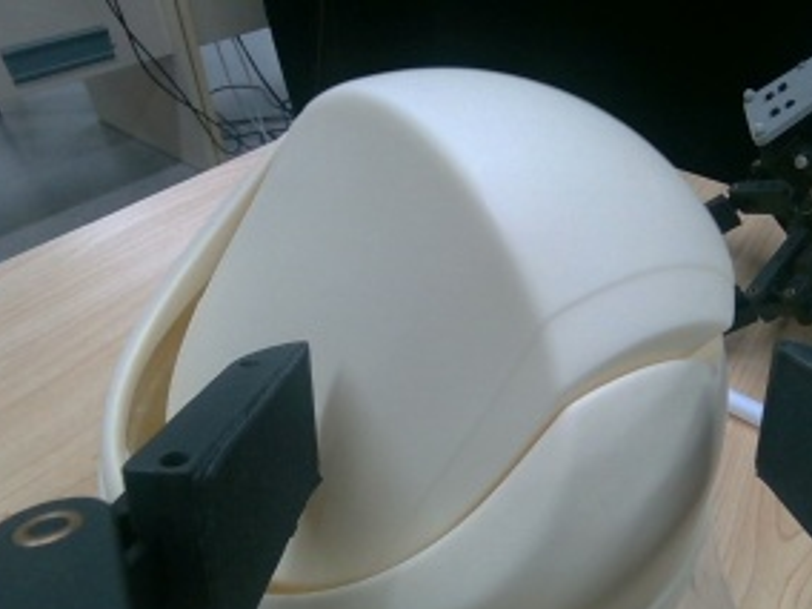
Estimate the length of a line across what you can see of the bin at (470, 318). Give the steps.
True size ≈ 12.0 cm
Edge pixels: (118, 377), (724, 377)
Apparent size = 724 - 118 = 606 px
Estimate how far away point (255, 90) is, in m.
1.944
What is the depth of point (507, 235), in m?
0.095
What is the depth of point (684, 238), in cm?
10.9
